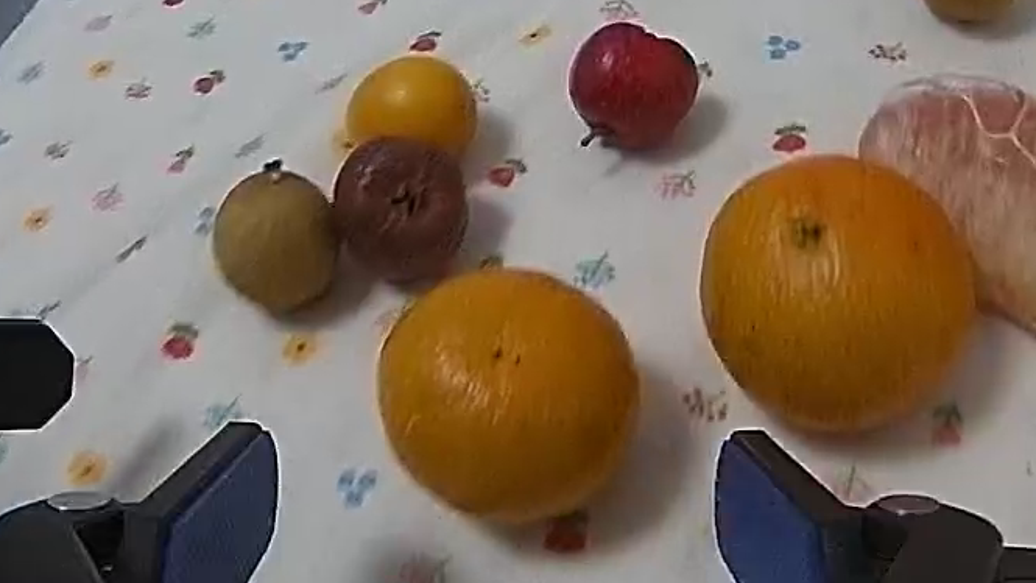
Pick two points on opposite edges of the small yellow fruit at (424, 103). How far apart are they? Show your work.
Actual span ≈ 2.5 cm
Edges: (352, 93), (475, 111)
Span in the image = √((475 − 352)² + (111 − 93)²) = 124 px
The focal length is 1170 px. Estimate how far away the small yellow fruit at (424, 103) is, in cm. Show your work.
Distance = focal length × actual span / span in the image = 1170 × 2.5 / 124 = 23.6 cm
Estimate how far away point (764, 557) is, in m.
0.109
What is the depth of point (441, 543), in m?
0.180
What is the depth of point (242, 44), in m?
0.286
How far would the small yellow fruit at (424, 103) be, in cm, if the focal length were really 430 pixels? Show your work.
Distance = focal length × actual span / span in the image = 430 × 2.5 / 124 = 8.7 cm
